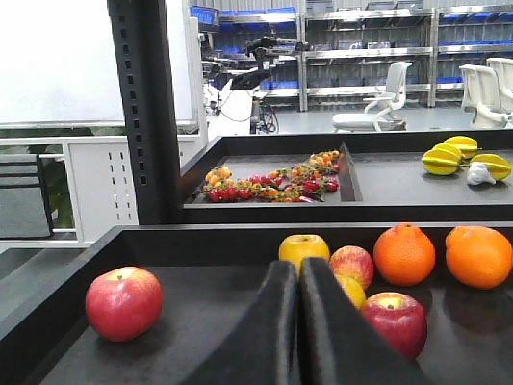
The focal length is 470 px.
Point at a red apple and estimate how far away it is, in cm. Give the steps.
Location: (124, 302)
Opposite edges: (124, 267), (124, 341)
Size in the image = 341 - 267 = 74 px
Physical size ≈ 9.3 cm
Distance = focal length × physical size / size in the image = 470 × 9.3 / 74 = 59.1 cm
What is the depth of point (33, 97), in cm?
170.7
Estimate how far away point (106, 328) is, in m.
0.586
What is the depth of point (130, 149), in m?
0.833
